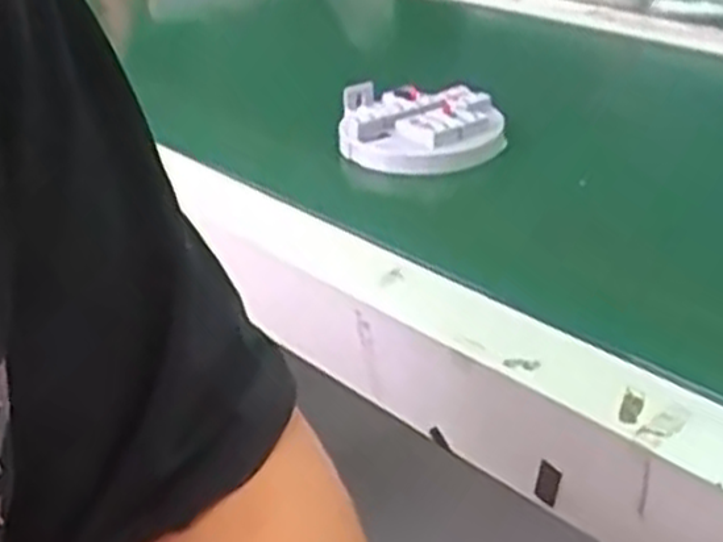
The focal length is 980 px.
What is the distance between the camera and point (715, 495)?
1.087ft

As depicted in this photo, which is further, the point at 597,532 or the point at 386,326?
the point at 386,326

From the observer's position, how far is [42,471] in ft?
0.848

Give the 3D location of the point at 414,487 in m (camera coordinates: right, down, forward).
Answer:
(0.025, 0.103, 0.469)

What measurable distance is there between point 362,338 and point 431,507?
8.6 cm

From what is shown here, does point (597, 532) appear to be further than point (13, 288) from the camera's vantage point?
Yes

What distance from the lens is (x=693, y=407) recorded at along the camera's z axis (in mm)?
367

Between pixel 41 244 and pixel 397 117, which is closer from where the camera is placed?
pixel 41 244

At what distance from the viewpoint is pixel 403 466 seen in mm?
471

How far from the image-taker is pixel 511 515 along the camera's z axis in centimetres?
42.6

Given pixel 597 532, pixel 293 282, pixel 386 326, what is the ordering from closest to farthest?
pixel 597 532 < pixel 386 326 < pixel 293 282

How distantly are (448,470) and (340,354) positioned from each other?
79 millimetres

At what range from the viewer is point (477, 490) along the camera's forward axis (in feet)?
1.436

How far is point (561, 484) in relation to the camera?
394mm

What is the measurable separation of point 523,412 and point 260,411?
14.1cm

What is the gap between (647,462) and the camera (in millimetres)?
348

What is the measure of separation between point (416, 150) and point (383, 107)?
0.173 ft

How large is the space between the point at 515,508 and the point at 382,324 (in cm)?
9.9

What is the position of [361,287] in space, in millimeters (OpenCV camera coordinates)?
(0, 8, 469)

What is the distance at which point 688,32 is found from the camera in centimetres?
85.7

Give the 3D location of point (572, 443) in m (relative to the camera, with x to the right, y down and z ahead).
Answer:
(0.081, 0.067, 0.379)

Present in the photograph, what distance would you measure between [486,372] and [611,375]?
0.050 metres

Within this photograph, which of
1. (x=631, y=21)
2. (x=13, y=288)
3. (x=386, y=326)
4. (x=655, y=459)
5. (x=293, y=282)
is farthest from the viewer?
(x=631, y=21)
